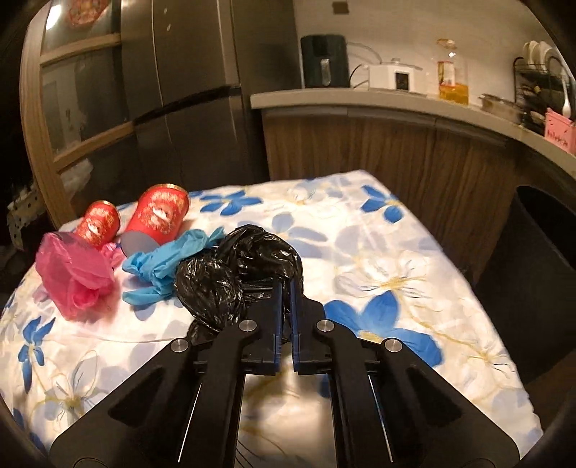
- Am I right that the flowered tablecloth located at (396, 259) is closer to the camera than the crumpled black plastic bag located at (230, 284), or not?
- no
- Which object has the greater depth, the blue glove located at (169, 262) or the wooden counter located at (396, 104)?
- the wooden counter
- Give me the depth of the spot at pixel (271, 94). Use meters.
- approximately 0.648 m
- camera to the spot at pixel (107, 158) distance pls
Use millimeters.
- approximately 844 mm
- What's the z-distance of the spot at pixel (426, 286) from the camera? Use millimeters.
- approximately 163 mm
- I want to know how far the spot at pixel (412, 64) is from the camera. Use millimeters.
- approximately 737 mm
